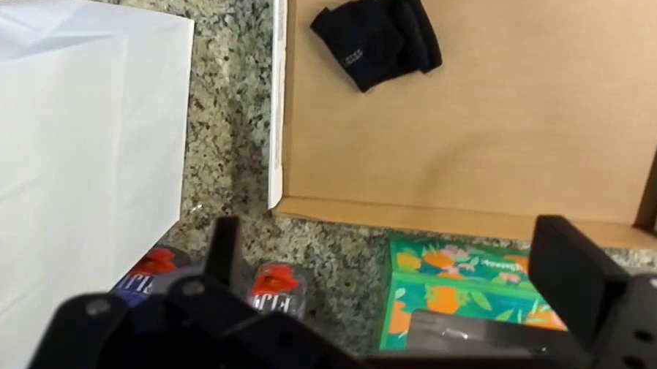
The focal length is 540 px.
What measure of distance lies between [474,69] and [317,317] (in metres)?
0.339

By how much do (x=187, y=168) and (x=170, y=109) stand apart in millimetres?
93

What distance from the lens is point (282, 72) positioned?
1.775 feet

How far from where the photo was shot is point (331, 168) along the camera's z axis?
0.582 metres

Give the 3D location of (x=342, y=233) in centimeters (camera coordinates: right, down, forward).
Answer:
(1.6, 5.6, 61.5)

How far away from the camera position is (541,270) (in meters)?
0.161

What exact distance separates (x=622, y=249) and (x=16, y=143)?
21.43 inches

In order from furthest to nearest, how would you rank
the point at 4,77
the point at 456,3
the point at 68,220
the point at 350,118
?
the point at 350,118 → the point at 456,3 → the point at 68,220 → the point at 4,77

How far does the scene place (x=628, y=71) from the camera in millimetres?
528

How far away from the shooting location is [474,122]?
55.6 centimetres

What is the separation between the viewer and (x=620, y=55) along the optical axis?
1.717 feet

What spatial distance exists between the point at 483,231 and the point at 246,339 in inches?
20.11

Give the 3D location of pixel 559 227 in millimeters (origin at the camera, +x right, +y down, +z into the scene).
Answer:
(63, 12, 152)

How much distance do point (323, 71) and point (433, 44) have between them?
11.0 cm

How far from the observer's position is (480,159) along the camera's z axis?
1.867ft

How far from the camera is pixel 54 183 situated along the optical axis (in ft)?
1.127

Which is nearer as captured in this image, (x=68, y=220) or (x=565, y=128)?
(x=68, y=220)

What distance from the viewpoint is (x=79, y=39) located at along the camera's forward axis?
38.1 centimetres

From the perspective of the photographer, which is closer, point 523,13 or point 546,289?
point 546,289

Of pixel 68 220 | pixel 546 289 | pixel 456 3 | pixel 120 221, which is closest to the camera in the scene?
pixel 546 289

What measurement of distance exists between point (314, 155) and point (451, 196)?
0.502ft

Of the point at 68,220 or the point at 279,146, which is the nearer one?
the point at 68,220

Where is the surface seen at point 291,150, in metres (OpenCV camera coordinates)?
(-0.041, -0.036, 0.579)
